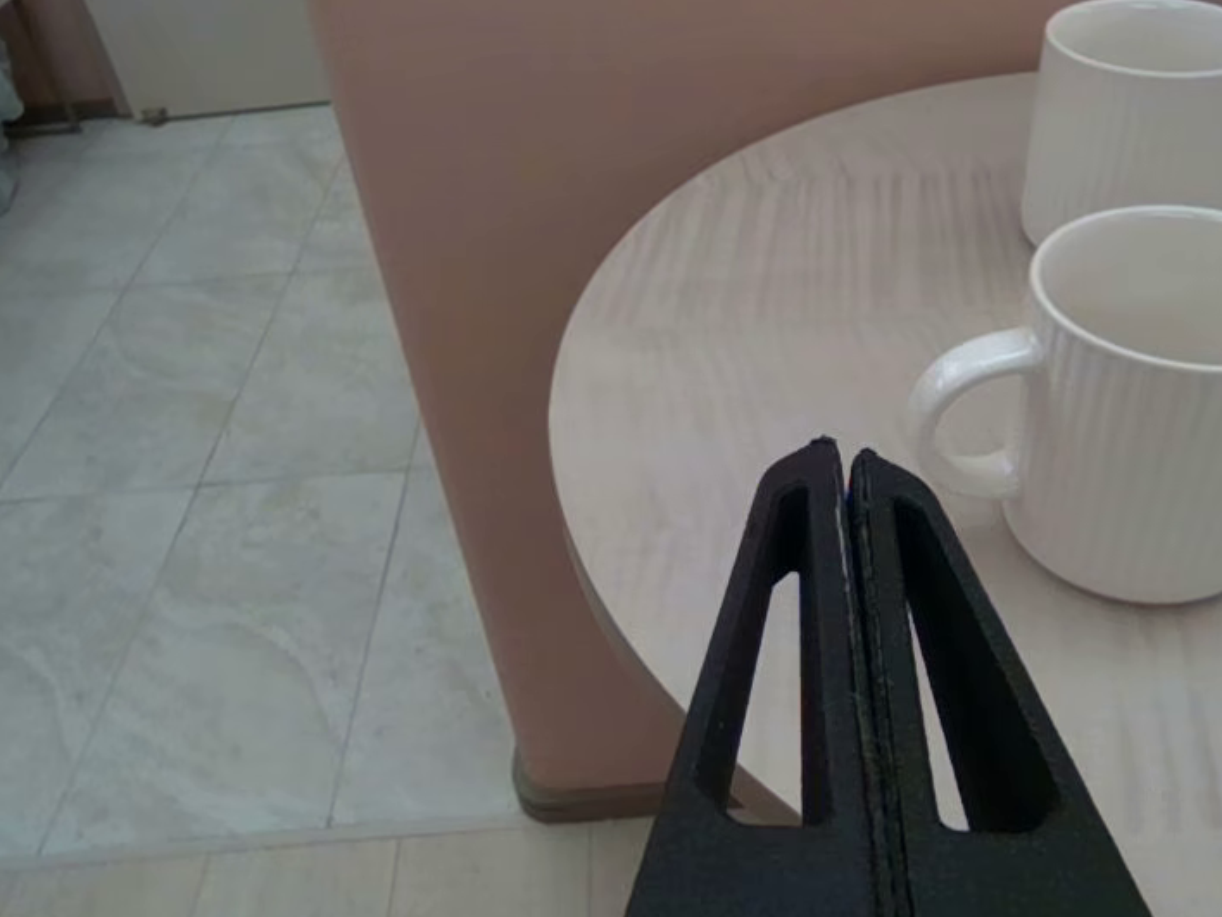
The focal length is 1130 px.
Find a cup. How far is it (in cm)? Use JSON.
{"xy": [1136, 372], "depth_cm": 29.0}
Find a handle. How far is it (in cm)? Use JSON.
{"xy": [998, 354], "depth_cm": 31.8}
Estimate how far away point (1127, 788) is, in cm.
29.9
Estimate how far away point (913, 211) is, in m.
0.534
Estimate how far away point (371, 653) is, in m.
1.221
